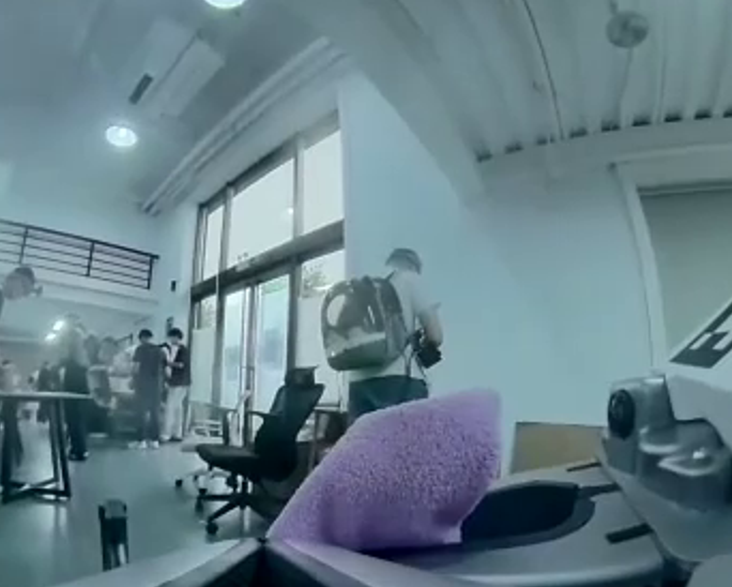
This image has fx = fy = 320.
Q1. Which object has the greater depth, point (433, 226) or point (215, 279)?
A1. point (215, 279)

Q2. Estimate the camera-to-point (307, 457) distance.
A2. 2.16 m

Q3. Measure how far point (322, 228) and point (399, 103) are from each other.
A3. 2.01 m

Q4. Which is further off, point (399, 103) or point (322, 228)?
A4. point (322, 228)

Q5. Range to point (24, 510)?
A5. 0.86 m

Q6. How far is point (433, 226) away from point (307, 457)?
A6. 2.04 m

